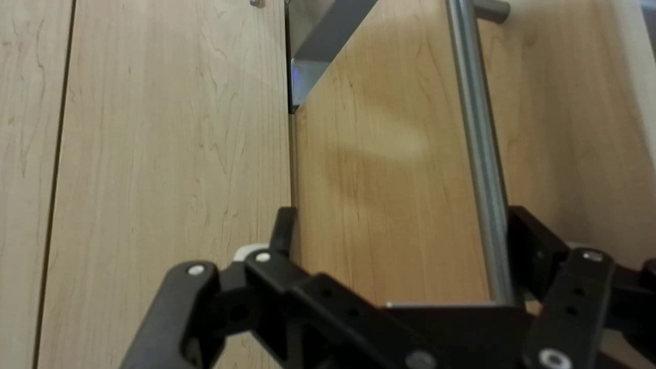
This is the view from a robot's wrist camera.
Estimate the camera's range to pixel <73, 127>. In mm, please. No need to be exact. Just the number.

404

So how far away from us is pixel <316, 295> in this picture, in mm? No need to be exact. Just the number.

90

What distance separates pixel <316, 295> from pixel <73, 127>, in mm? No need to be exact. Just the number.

425

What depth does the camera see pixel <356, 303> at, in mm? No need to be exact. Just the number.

88

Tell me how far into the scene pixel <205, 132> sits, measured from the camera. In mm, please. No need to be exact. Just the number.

444

